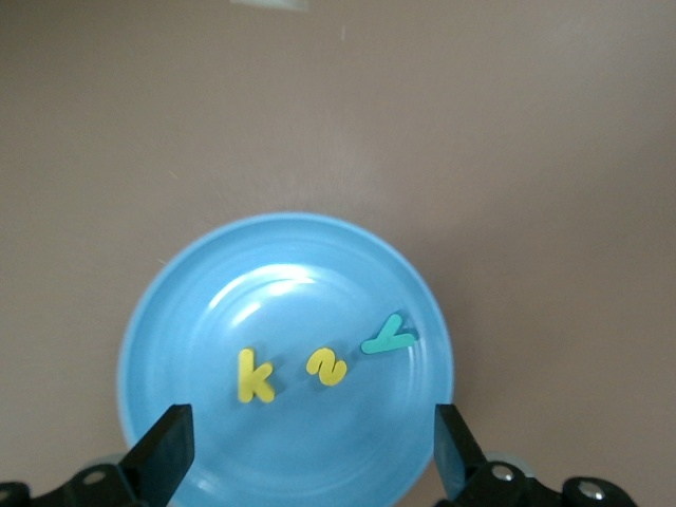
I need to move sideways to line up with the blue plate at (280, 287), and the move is 2.9 centimetres left.
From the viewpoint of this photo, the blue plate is 26.7 centimetres away.
